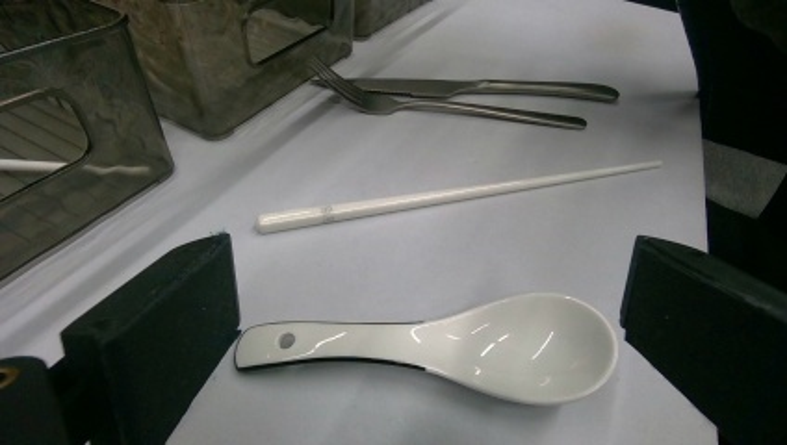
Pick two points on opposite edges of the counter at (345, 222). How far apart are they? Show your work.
Physical size: about 30.9 cm
Edge pixels: (101, 222), (704, 222)
Size in the image = 704 - 101 = 603 px
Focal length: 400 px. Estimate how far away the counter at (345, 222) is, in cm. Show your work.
Depth = focal length * physical size / size in the image = 400 * 30.9 / 603 = 20.5 cm
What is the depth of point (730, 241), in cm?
31.7
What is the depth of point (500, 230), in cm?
20.2
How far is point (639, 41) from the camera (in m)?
0.393
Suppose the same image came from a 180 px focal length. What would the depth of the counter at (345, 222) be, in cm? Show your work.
Depth = focal length * physical size / size in the image = 180 * 30.9 / 603 = 9.2 cm
